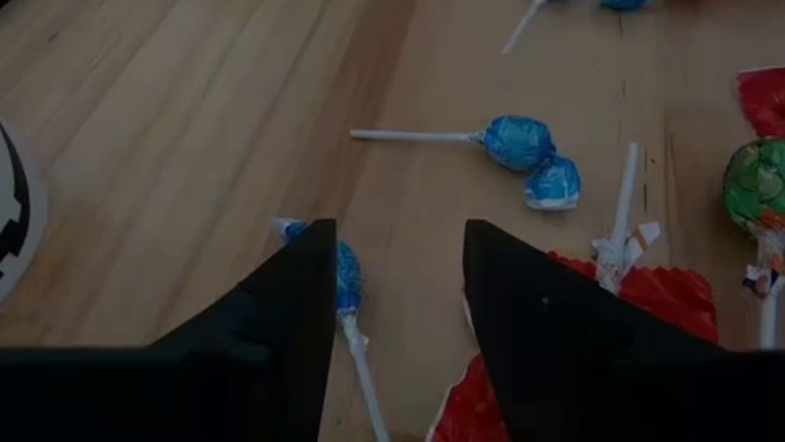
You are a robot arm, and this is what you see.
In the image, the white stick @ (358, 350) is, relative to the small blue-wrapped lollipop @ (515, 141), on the left.
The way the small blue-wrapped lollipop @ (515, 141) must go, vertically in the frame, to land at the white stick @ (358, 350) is down.
